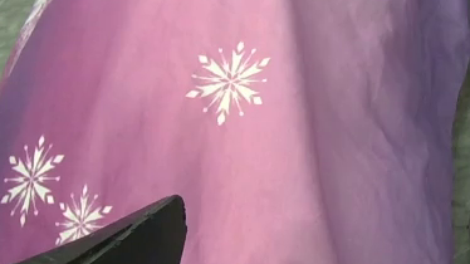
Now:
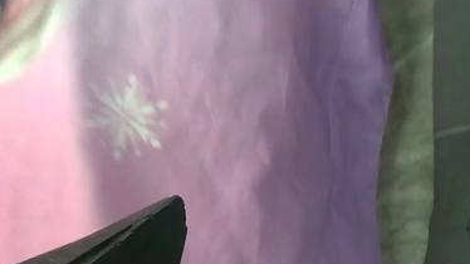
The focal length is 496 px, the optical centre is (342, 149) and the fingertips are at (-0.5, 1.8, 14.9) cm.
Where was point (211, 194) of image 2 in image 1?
[353, 33]
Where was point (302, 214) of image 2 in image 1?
[408, 83]
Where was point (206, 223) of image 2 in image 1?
[348, 47]
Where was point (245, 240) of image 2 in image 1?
[373, 69]
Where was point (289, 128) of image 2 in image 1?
[405, 23]
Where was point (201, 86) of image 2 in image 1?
out of view
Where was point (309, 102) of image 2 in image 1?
[416, 23]
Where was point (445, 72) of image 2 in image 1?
out of view
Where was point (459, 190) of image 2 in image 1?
out of view
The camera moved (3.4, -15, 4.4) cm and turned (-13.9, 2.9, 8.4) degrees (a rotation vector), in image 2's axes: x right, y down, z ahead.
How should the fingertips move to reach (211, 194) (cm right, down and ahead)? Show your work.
Match in image 1: (353, 33)
Lens distortion: small
Corrected for the turn = (353, 33) rotated by (13.9, -2.9, -8.4) degrees = (300, -103)
Parallax in y = -103 − 194 = -297 px
Pixels from centre = -103 − 149 = -252 px
Depth = (focal length × move down − pixels from centre × move ahead) / parallax = (496 × (-15) − (-252) × 4.4) / (-297) = (-7440 − (-1108.8)) / (-297) = -6331.2 / (-297) = 21.3 cm
Right of the camera = (x − centre x) × depth / focal length = (211 − 342) × 21.3 / 496 = -5.6 cm
Down from the camera = (y − centre y) × depth / focal length = (194 − 149) × 21.3 / 496 = 1.9 cm
Offset = (right, down, depth) − fingertips = (-5.6, 1.9, 21.3) − (-0.5, 1.8, 14.9) = (-5.1, 0.1, 6.4) cm
Between the fingers? no
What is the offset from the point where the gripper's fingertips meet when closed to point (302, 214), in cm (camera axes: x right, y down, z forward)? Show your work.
Match in image 1: (408, 83)
Lens distortion: small
Corrected for the turn = (408, 83) rotated by (13.9, -2.9, -8.4) degrees = (366, -53)
Parallax in y = -53 − 214 = -267 px
Pixels from centre = -53 − 149 = -202 px
Depth = (focal length × move down − pixels from centre × move ahead) / parallax = (496 × (-15) − (-202) × 4.4) / (-267) = (-7440 − (-888.8)) / (-267) = -6551.2 / (-267) = 24.5 cm
Right of the camera = (x − centre x) × depth / focal length = (302 − 342) × 24.5 / 496 = -2.0 cm
Down from the camera = (y − centre y) × depth / focal length = (214 − 149) × 24.5 / 496 = 3.2 cm
Offset = (right, down, depth) − fingertips = (-2.0, 3.2, 24.5) − (-0.5, 1.8, 14.9) = (-1.5, 1.4, 9.6) cm
Between the fingers? no
